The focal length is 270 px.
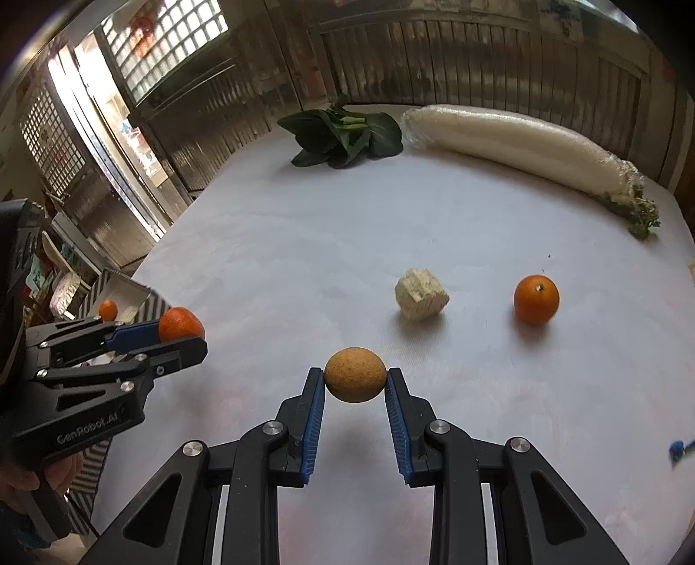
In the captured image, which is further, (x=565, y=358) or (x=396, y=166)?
(x=396, y=166)

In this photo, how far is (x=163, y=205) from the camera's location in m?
1.52

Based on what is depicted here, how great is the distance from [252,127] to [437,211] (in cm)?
63.7

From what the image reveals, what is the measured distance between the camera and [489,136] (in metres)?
0.22

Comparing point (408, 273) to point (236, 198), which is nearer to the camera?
point (408, 273)

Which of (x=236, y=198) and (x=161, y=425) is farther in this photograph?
(x=236, y=198)

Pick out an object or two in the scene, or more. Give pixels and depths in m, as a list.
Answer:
- small round tan fruit (355,379): 0.110 m
- pale cut chunk (420,294): 0.153 m

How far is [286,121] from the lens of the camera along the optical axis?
29.5cm

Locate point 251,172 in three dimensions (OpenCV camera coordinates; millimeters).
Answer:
(-158, -221, 374)

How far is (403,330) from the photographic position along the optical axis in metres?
0.17

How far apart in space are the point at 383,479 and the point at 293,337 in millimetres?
114

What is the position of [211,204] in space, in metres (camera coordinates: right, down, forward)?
(-0.210, -0.158, 0.348)

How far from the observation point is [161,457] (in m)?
0.15

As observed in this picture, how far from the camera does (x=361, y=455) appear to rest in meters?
0.14

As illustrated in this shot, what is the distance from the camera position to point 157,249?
0.33 metres

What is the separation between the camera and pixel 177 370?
0.412 ft

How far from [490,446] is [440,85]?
539mm

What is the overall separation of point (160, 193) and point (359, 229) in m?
2.00
